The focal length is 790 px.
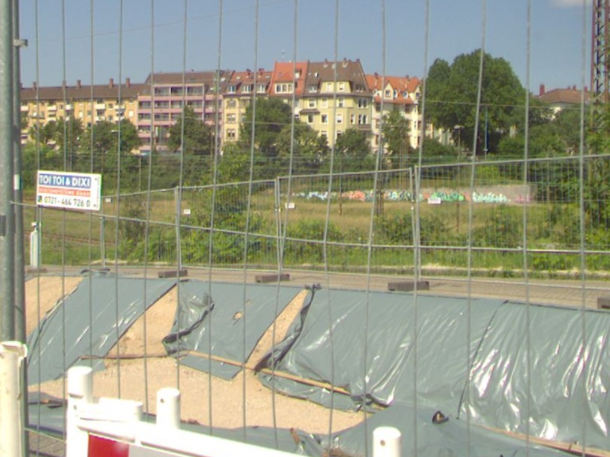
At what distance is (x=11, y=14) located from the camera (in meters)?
2.31

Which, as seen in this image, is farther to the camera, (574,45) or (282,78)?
(282,78)

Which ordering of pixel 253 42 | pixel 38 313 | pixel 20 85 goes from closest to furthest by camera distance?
pixel 253 42, pixel 20 85, pixel 38 313

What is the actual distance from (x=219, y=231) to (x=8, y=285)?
644cm

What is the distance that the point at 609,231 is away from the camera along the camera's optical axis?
17220 mm

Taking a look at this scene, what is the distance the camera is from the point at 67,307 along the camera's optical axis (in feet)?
59.6

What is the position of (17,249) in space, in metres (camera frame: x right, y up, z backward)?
(-12.11, -0.86, -32.61)

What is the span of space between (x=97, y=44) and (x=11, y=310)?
18850mm

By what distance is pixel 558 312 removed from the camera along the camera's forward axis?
1063cm

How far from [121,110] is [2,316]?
62.2 ft

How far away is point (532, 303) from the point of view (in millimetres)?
11418

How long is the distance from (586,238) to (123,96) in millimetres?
17148

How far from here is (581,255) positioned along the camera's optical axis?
724 inches

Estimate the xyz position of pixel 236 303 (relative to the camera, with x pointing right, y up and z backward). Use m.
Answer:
(-1.28, -1.29, -14.47)

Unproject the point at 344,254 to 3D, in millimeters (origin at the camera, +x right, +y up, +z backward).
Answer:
(1000, -630, -21402)

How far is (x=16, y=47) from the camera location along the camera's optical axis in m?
2.13

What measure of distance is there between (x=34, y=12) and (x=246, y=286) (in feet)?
42.7

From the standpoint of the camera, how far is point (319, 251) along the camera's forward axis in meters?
21.6

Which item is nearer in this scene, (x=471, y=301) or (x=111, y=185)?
(x=111, y=185)

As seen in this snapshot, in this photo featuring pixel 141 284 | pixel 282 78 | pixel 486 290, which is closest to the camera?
pixel 282 78

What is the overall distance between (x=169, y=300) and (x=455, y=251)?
742 cm

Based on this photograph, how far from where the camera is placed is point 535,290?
13.5 metres

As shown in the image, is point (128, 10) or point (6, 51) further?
point (6, 51)
